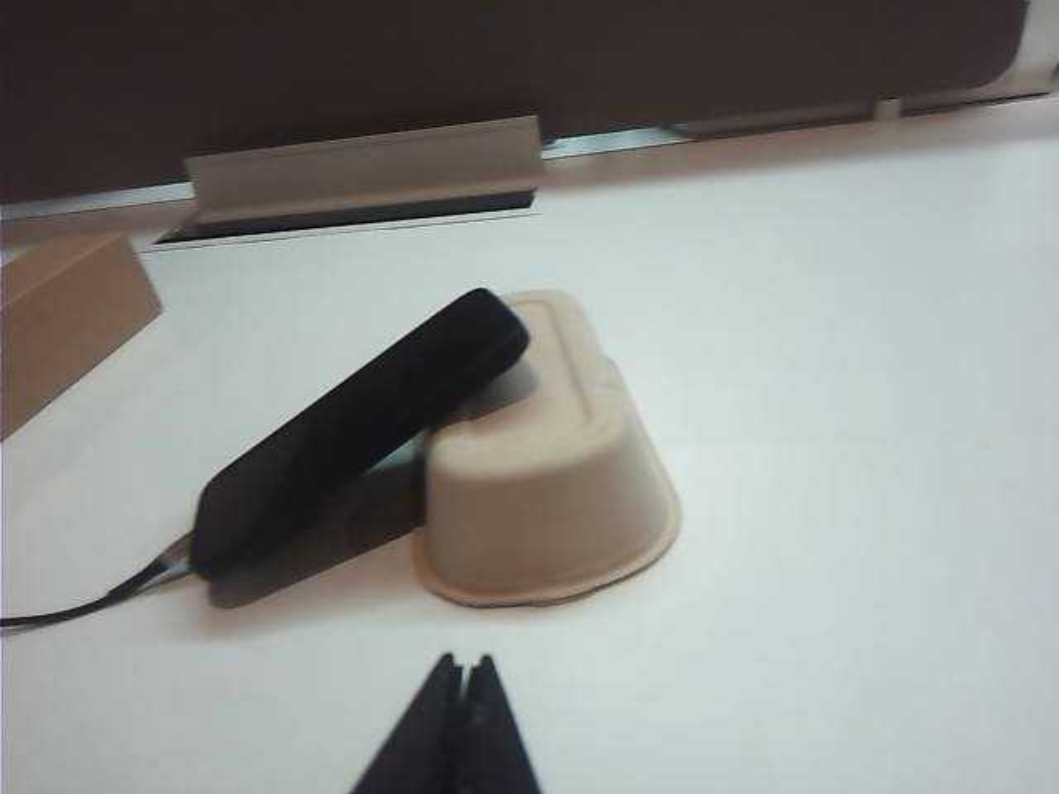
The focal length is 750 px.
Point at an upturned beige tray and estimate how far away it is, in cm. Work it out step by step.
Pixel: (556, 480)
Edge pixels: (426, 504), (635, 404)
Apparent size = sqrt((635 - 426)^2 + (504 - 404)^2) = 232 px
Physical size: about 9.3 cm
Depth = focal length * physical size / apparent size = 750 * 9.3 / 232 = 30.1 cm
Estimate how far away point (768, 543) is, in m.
0.296
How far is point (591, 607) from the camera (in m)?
0.282
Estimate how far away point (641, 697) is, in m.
0.248
